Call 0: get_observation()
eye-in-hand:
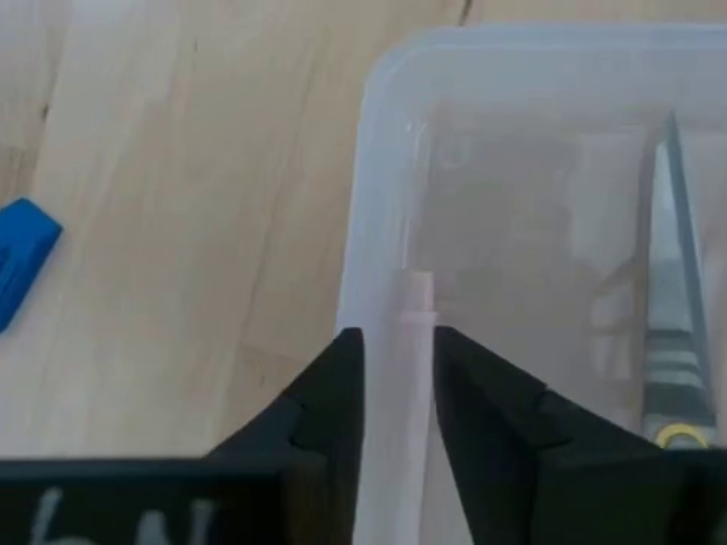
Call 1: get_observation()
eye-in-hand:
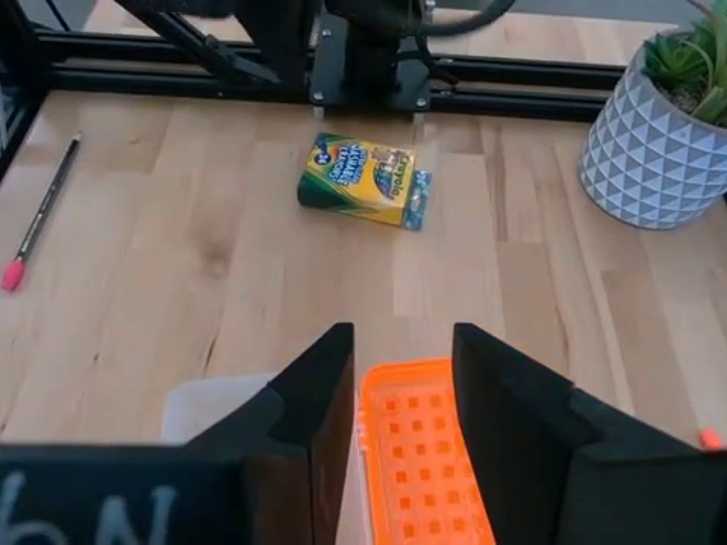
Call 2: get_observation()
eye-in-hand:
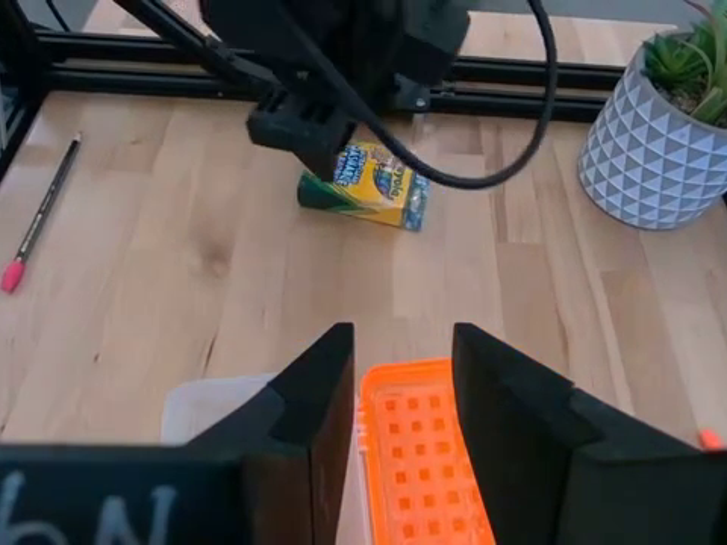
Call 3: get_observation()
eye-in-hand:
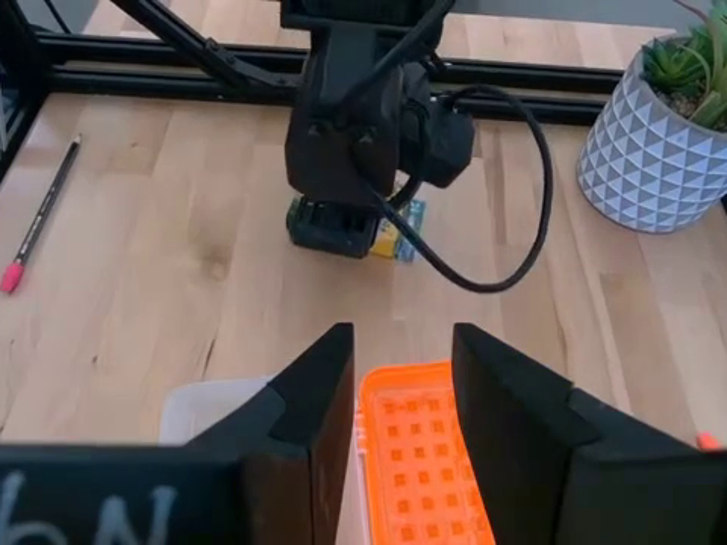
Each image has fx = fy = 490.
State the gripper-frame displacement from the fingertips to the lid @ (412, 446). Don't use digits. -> three centimetres to the right / eighteen centimetres down / nineteen centimetres forward
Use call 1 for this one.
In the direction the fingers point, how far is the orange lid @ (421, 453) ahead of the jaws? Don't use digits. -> eighteen centimetres
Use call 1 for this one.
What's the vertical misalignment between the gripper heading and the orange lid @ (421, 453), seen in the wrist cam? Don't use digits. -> nineteen centimetres down
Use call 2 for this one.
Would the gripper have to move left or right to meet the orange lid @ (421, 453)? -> right
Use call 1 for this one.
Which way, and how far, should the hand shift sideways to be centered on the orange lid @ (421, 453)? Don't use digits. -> four centimetres to the right
